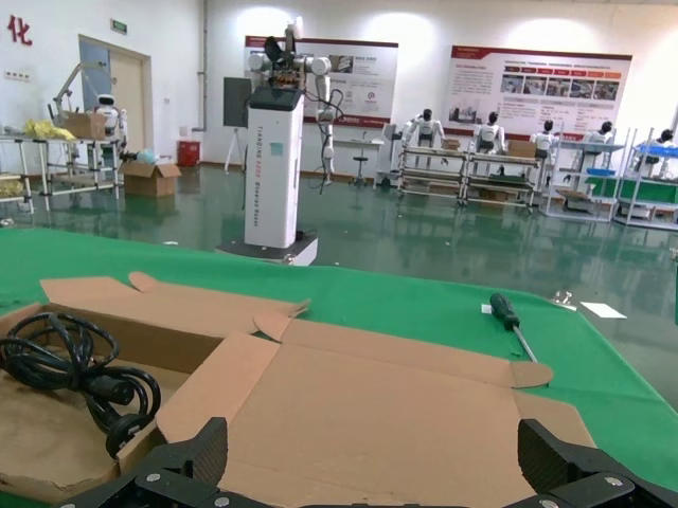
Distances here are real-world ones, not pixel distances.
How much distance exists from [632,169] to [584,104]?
1.291 m

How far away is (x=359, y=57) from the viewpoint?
644.0cm

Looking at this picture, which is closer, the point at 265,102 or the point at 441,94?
the point at 265,102

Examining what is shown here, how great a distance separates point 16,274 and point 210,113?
23.119 feet

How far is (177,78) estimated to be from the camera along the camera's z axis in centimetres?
653.5

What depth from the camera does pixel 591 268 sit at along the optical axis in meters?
3.726

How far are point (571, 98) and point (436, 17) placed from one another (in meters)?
2.326

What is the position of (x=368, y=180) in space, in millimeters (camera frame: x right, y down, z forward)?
(444, -1263, 6895)

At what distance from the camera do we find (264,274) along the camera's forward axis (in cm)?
76.7

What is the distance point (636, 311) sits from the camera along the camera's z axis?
9.412 ft

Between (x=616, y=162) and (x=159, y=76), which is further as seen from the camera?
(x=159, y=76)

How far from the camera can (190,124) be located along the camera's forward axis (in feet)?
22.760

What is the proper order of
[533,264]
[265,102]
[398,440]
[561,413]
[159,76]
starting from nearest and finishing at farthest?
[398,440] < [561,413] < [265,102] < [533,264] < [159,76]

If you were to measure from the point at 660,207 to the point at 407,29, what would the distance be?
4.334m

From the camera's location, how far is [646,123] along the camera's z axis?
590.5 cm

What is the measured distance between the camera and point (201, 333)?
1.449 feet

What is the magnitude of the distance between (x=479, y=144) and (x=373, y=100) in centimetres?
178.7

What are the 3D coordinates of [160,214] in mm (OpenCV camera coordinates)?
(-1899, -444, 4344)

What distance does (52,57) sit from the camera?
4861 millimetres

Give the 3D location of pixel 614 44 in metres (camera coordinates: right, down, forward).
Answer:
(3.864, -2.992, 5.792)

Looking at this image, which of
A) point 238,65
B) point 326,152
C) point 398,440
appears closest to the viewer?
point 398,440

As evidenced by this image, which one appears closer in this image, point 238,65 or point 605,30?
point 605,30

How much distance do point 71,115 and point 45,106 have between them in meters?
0.750
